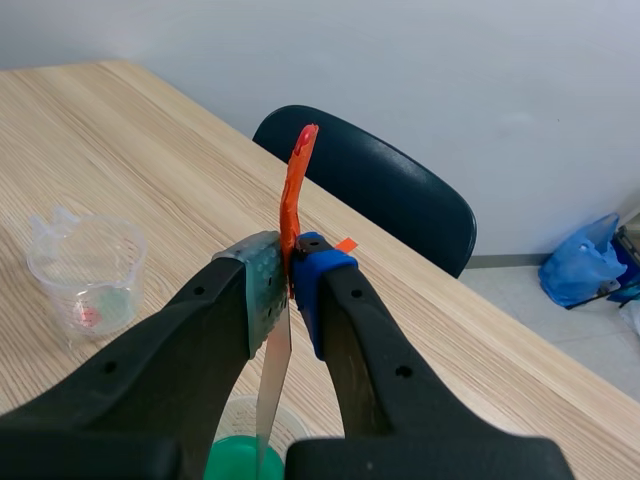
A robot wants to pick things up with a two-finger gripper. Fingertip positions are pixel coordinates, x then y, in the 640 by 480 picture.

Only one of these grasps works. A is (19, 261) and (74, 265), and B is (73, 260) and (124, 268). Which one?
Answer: A

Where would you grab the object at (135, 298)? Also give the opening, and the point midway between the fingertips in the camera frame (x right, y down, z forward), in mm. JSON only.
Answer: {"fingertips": [[25, 267], [66, 270]], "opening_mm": 34, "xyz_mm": [-258, 29, 356]}

